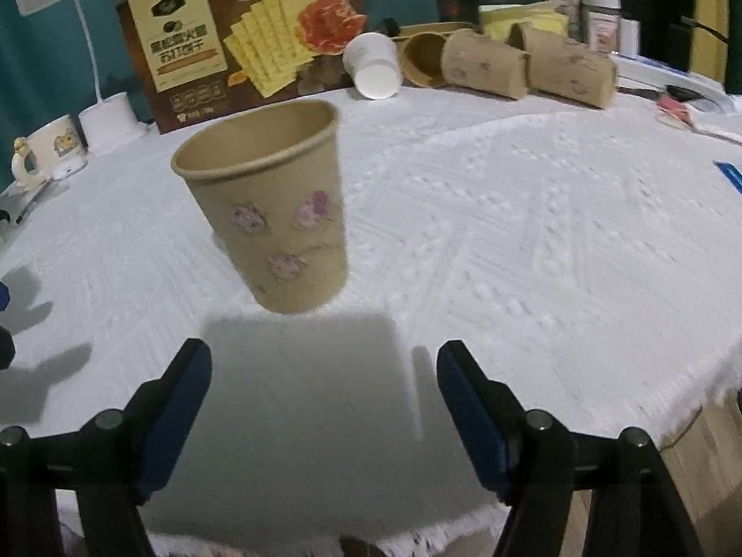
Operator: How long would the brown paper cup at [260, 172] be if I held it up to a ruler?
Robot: About 10.2 cm, I think.
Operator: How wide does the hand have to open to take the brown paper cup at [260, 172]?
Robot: The brown paper cup at [260, 172]: about 5.9 cm.
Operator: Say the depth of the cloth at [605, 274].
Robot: The cloth at [605, 274] sits about 15.2 cm away.
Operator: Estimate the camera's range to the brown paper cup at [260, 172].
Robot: It's roughly 13.1 cm from the lens.
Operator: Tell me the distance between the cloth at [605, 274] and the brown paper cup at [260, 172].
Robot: About 17.6 cm apart.
